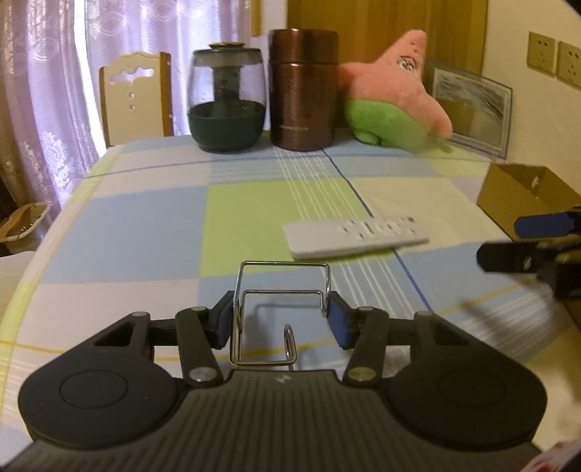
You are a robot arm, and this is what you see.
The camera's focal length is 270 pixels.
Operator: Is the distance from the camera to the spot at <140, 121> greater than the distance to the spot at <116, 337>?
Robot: Yep.
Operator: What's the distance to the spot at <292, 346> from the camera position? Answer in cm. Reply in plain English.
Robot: The camera sees the spot at <292, 346> at a depth of 15.9 cm.
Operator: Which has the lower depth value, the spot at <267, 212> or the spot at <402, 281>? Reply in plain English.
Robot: Looking at the spot at <267, 212> and the spot at <402, 281>, the camera sits closer to the spot at <402, 281>.
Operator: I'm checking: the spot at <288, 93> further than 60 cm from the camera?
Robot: Nope.
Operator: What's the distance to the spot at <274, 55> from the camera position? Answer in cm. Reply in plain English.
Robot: The distance from the camera to the spot at <274, 55> is 33.3 cm.
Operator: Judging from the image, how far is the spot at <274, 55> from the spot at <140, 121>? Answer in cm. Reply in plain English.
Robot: Taking depth into account, the spot at <274, 55> and the spot at <140, 121> are 81.8 cm apart.
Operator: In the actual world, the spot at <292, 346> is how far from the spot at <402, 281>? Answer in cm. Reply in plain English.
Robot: The distance separating the spot at <292, 346> and the spot at <402, 281> is roughly 11.1 cm.
